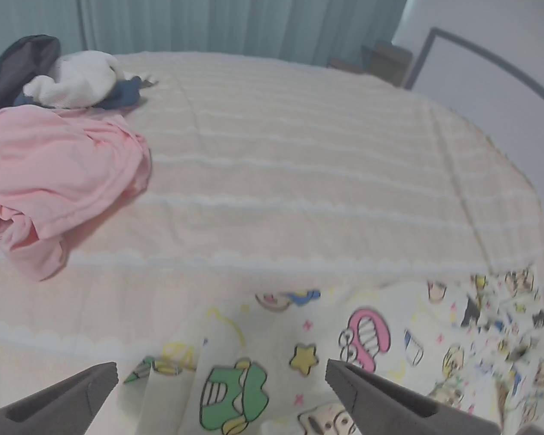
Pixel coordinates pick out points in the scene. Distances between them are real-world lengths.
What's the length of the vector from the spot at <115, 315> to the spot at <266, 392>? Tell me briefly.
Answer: Straight line: 122 millimetres.
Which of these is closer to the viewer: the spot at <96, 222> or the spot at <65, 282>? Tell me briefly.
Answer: It's the spot at <65, 282>.
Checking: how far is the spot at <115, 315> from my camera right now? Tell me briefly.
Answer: That's 127 millimetres.
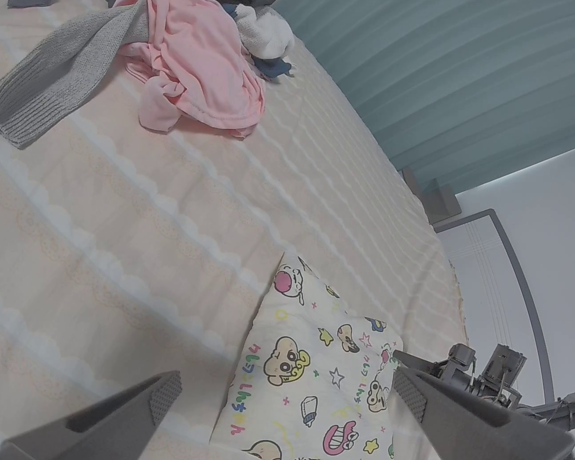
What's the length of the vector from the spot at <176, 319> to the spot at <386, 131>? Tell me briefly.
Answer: Straight line: 1593 millimetres.
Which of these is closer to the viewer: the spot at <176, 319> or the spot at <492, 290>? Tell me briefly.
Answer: It's the spot at <176, 319>.
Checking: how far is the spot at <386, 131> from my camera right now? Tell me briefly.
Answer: That's 1390 millimetres.
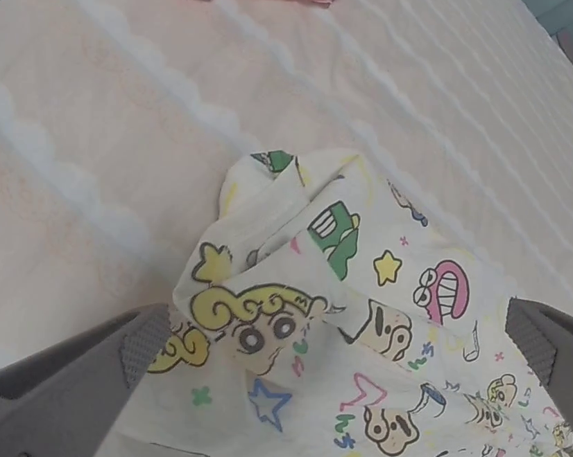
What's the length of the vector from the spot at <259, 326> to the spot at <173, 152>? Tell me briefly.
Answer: Straight line: 99 millimetres.
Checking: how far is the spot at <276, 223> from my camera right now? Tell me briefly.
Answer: That's 167 millimetres.
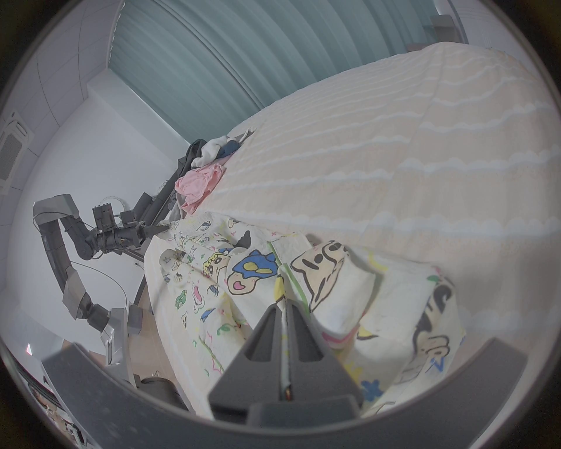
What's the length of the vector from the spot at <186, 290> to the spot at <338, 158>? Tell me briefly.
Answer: Straight line: 380 millimetres.
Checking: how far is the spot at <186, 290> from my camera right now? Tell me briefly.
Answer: That's 266 millimetres.
